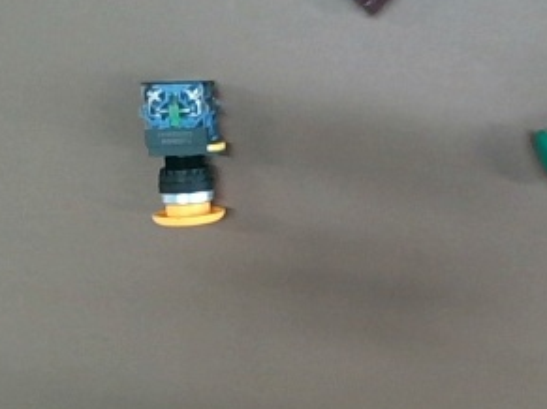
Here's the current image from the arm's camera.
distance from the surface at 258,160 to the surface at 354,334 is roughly 4.7 in
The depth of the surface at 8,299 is 18.3 in.
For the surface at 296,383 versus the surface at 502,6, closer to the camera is the surface at 502,6.
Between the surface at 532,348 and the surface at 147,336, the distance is 9.2 in.
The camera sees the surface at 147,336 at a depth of 18.0 in.
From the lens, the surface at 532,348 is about 16.7 in away.
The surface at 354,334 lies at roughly 17.3 in from the camera.
